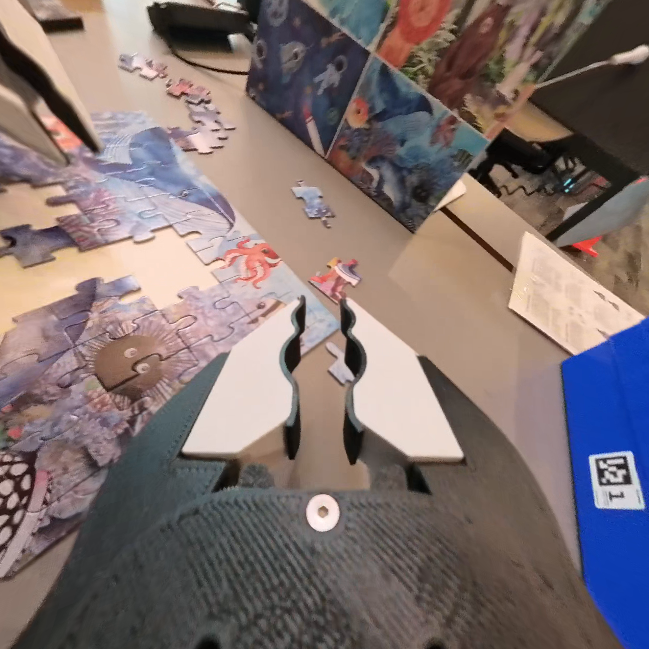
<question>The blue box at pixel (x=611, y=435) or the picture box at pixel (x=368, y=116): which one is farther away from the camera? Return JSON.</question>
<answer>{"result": "picture box"}</answer>
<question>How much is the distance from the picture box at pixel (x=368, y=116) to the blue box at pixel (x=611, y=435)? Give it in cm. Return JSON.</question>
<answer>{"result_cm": 38.0}</answer>
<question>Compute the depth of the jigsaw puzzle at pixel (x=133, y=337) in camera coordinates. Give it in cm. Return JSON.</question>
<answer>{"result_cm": 17.1}</answer>
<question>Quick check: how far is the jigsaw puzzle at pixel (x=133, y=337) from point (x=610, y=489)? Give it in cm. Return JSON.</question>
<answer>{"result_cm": 35.2}</answer>
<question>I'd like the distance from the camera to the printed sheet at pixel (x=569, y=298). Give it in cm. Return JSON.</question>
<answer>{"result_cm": 38.7}</answer>
